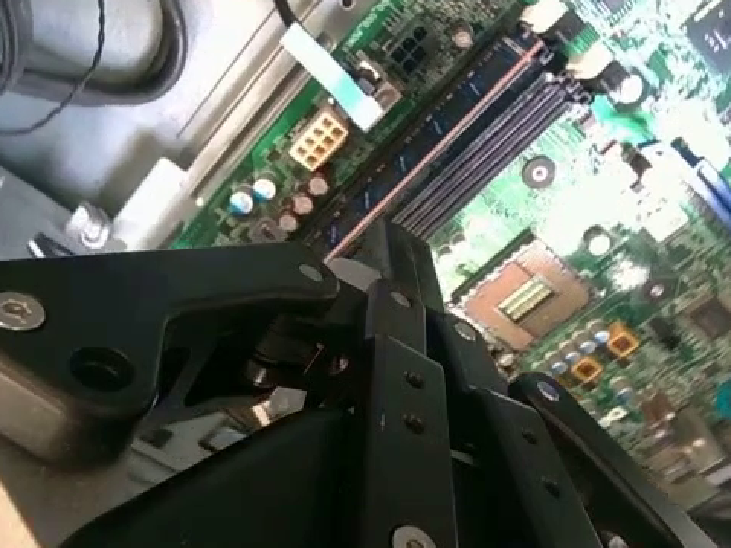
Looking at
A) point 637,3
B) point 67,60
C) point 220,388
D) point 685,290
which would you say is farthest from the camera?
point 685,290

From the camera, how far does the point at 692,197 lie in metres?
0.22

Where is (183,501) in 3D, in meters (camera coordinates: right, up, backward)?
(-0.019, -0.024, -0.064)

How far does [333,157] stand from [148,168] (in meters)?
0.07

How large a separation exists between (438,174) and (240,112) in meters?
0.07

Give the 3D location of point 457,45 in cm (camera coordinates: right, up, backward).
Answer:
(2.7, 6.8, -17.7)

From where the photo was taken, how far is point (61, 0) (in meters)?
0.20

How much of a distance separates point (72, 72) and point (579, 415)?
19.4cm

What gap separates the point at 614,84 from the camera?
6.94 inches

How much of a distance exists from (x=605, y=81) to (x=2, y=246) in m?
0.19

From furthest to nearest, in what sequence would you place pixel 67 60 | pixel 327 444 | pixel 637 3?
pixel 67 60 → pixel 637 3 → pixel 327 444

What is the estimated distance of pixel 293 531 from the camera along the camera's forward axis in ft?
0.22

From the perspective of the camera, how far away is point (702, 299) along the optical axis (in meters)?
0.24

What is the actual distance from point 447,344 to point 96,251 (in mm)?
156

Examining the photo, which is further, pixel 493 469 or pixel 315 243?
pixel 315 243

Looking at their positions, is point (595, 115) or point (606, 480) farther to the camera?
point (595, 115)

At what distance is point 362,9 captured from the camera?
0.626 ft

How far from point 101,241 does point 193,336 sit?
14.4cm

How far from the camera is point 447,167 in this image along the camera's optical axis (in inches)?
8.05

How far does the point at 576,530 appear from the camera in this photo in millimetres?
75

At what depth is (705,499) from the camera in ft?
0.78

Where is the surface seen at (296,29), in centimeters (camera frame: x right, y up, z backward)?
(-2.0, 7.0, -17.3)

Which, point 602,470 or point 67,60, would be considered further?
point 67,60
